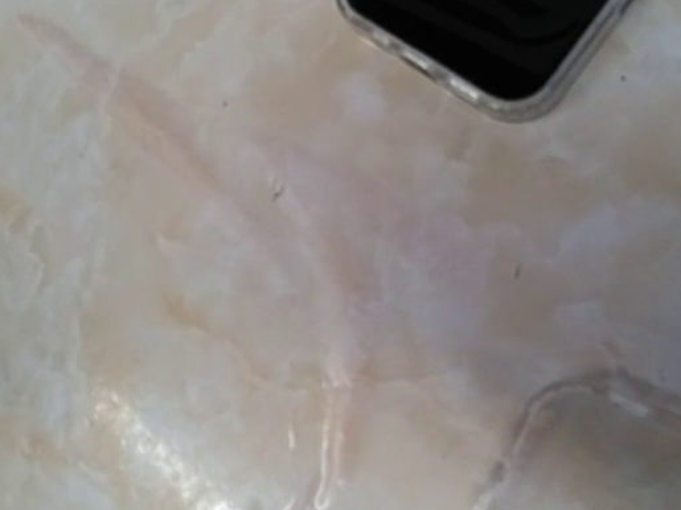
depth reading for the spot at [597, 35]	165 millimeters
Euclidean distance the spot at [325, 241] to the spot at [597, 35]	93 millimeters
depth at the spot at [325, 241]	192 millimeters
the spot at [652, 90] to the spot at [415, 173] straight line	69 millimeters
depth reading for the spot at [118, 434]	206 millimeters
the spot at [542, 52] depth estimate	169 millimeters
